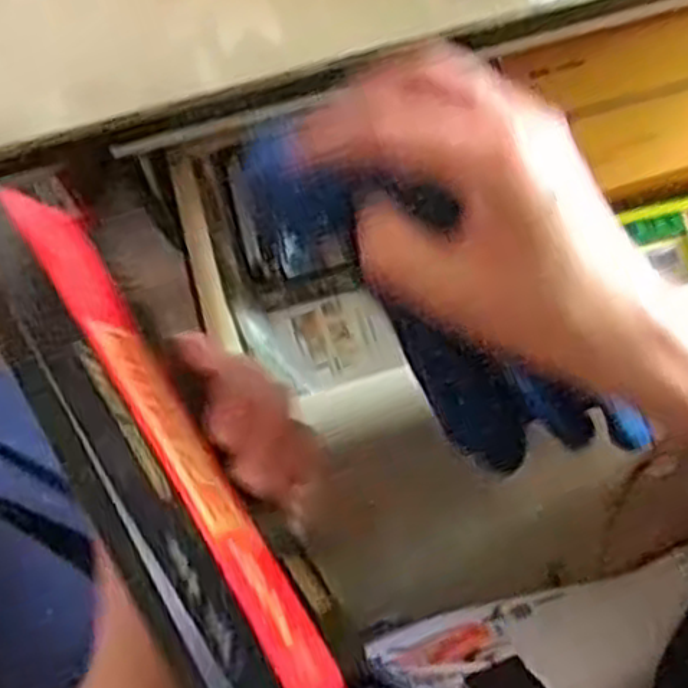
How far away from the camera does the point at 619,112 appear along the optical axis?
0.683 m

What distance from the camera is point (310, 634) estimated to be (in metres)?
0.331

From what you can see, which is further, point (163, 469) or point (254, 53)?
point (254, 53)

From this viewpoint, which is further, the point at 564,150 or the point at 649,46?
the point at 649,46

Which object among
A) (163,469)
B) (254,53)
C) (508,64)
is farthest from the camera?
(508,64)

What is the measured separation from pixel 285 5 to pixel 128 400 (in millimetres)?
297

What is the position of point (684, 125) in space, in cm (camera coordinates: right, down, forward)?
(24.7, -15.8, 68.9)

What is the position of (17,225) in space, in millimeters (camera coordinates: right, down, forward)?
(-110, -41, 340)

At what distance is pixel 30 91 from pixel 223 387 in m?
0.255

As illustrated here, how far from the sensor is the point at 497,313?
32.3 cm

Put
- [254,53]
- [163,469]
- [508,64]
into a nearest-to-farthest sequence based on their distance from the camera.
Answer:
[163,469], [254,53], [508,64]

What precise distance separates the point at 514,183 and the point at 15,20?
0.358m

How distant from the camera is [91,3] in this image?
545 millimetres

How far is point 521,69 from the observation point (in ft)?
2.205

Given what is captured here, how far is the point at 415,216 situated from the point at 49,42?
313 mm

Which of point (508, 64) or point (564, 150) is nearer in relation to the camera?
point (564, 150)

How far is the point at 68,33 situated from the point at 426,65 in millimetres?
294

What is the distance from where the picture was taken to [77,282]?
0.348m

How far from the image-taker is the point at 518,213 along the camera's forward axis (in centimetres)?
31.3

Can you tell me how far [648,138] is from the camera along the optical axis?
0.685 meters

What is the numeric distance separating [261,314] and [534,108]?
424 millimetres

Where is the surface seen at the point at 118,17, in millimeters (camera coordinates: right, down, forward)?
(-126, -183, 543)

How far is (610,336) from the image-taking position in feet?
1.038
